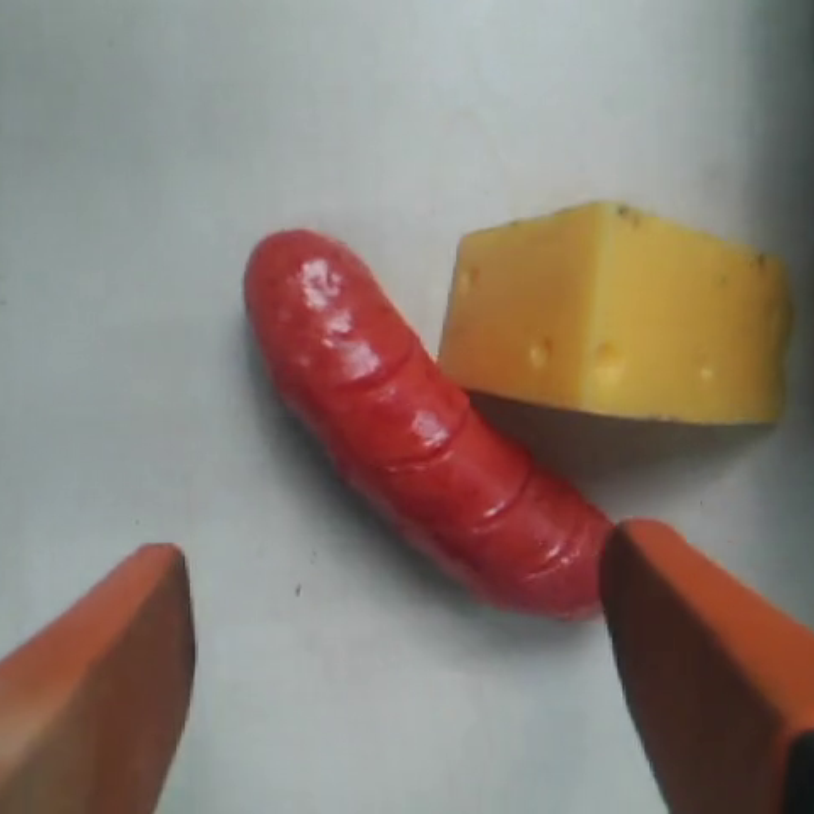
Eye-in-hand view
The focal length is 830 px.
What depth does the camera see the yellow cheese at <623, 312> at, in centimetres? It's about 13.9 centimetres away.
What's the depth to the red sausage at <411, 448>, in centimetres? Its depth is about 14.9 centimetres.
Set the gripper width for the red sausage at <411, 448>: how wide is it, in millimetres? Best guess: 27 millimetres.
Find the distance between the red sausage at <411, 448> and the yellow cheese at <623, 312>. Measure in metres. Around 0.043 metres.
